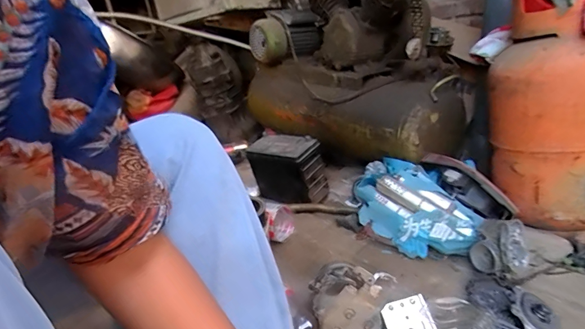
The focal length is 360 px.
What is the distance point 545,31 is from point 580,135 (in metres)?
0.263

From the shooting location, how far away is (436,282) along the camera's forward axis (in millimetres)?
785

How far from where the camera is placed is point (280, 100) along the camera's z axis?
1.494 metres

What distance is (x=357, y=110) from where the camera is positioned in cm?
119.4

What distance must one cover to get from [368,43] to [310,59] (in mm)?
363

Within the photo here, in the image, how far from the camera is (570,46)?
0.735 meters

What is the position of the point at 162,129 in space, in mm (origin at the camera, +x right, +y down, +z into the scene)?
(-150, -40, 424)

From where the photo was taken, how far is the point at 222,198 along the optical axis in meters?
0.437

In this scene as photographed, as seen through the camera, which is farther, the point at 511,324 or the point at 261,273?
the point at 511,324

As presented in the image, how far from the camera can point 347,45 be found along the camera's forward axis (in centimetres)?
122.9

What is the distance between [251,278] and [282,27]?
1.266m

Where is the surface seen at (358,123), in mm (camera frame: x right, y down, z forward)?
(221, -135, 1173)

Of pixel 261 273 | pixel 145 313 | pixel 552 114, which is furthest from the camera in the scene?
pixel 552 114

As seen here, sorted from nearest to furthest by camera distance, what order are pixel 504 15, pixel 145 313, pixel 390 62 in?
pixel 145 313 → pixel 504 15 → pixel 390 62

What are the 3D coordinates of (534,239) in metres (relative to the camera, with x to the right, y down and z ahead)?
(0.592, 0.184, 0.826)

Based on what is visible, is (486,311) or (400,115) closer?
(486,311)

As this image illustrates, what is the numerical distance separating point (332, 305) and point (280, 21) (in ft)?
4.056

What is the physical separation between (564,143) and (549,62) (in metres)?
0.176

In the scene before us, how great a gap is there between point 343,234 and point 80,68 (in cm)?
86.2

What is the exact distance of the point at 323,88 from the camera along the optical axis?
4.323 feet

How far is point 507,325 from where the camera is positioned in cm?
59.4

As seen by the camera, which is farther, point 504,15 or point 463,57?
point 463,57

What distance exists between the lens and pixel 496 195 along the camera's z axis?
2.656 ft
